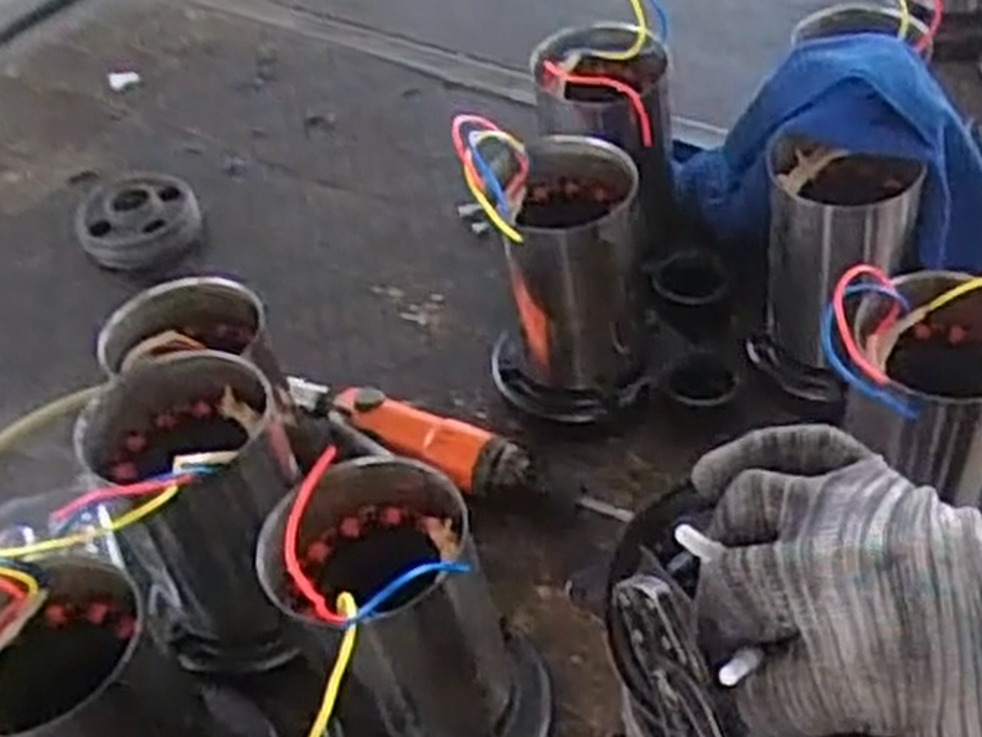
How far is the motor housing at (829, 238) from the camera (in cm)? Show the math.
Edges: (850, 150), (801, 399)
True span ≈ 16.2 cm
Span in pixels = √((850 − 801)² + (399 − 150)²) = 254 px
Focal length ≈ 1170 px
Depth = focal length × true span / span in pixels = 1170 × 16.2 / 254 = 74.6 cm
